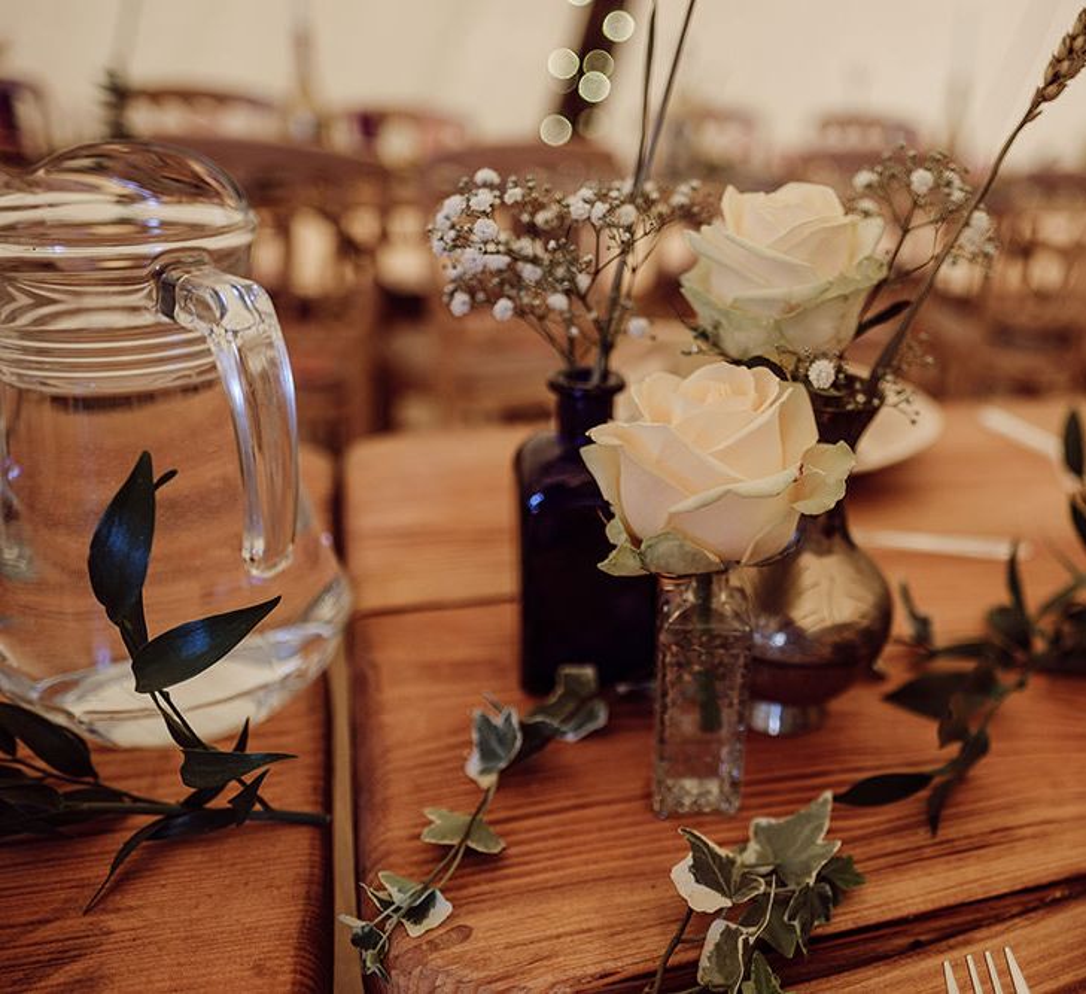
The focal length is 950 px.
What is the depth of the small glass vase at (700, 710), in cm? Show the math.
Endpoints: (707, 573), (696, 814)
Actual span ≈ 11.6 cm
Span in the image = √((707 − 696)² + (814 − 573)²) = 241 px
Distance = focal length × actual span ÷ span in the image = 950 × 11.6 ÷ 241 = 45.7 cm
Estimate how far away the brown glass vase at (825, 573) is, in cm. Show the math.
Endpoints: (812, 391), (818, 722)
Actual span ≈ 17.3 cm
Span in the image = √((818 − 812)² + (722 − 391)²) = 331 px
Distance = focal length × actual span ÷ span in the image = 950 × 17.3 ÷ 331 = 49.7 cm
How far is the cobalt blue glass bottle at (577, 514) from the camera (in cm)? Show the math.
Endpoints: (591, 371), (601, 683)
Actual span ≈ 17.4 cm
Span in the image = √((601 − 591)² + (683 − 371)²) = 312 px
Distance = focal length × actual span ÷ span in the image = 950 × 17.4 ÷ 312 = 53.0 cm
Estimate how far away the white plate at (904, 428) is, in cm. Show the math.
Endpoints: (853, 469), (944, 421)
Actual span ≈ 9.8 cm
Span in the image = √((944 − 853)² + (469 − 421)²) = 103 px
Distance = focal length × actual span ÷ span in the image = 950 × 9.8 ÷ 103 = 90.4 cm
